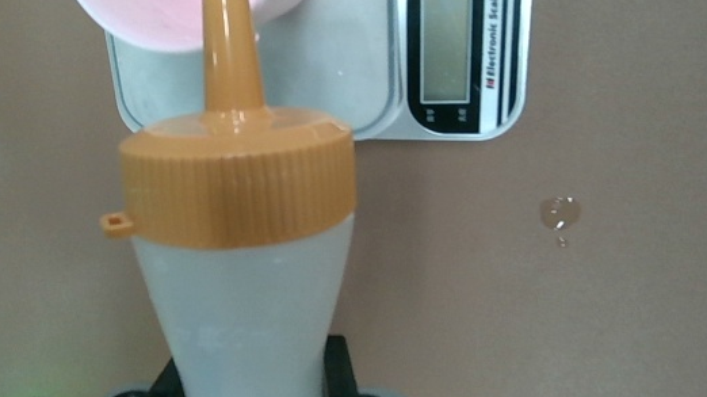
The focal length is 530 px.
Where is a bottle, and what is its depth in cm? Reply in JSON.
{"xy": [237, 217], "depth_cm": 9.9}
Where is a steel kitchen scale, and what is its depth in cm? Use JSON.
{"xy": [405, 41], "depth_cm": 23.4}
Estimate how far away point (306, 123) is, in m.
0.109
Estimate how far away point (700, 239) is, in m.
0.245
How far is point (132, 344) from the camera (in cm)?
37.5
